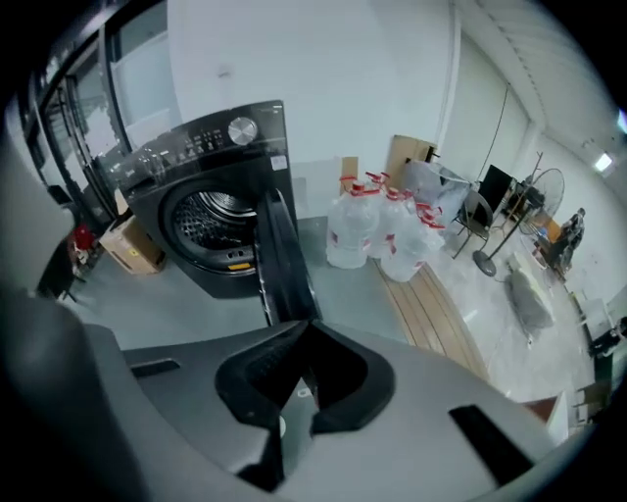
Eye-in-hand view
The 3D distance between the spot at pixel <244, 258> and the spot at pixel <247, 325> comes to 0.393 meters.
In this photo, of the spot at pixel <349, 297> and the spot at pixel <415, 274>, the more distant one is the spot at pixel <415, 274>.
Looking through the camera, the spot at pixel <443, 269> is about 1.150 meters away.
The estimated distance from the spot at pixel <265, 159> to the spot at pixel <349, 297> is 0.790 meters.
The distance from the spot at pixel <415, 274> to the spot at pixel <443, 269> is 0.441 meters.
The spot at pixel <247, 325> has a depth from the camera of 0.728 meters.
